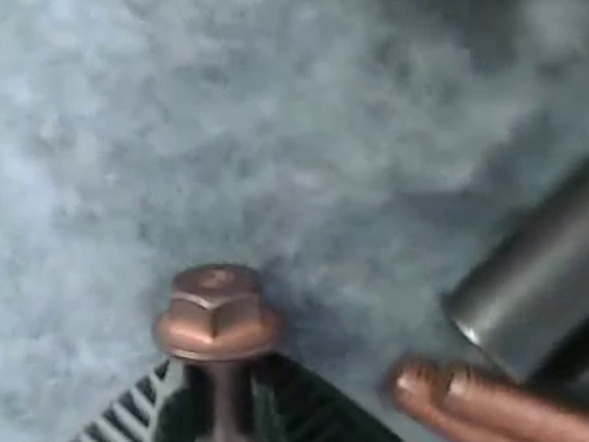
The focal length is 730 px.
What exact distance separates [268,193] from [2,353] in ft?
0.17

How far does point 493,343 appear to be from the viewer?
0.378 ft

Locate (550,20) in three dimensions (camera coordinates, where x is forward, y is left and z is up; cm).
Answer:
(11.4, -3.8, 3.0)

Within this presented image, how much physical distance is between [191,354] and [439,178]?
0.05 metres

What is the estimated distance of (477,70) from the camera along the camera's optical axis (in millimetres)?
115

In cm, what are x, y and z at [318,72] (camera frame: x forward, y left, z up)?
(11.4, -0.4, 2.2)

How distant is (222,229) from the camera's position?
11.9 cm

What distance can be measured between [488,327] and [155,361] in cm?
5.5

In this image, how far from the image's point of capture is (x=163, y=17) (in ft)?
0.37

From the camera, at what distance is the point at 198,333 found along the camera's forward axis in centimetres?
10.8

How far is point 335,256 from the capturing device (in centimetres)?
12.0

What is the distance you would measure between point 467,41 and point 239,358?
0.193ft

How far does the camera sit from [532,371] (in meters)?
0.12

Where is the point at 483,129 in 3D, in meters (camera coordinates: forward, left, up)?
(0.117, -0.029, 0.014)

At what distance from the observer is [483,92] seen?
0.380 ft

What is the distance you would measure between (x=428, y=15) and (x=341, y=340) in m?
0.05

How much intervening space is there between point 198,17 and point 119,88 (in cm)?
1.6

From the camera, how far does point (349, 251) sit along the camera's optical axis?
12.0 centimetres
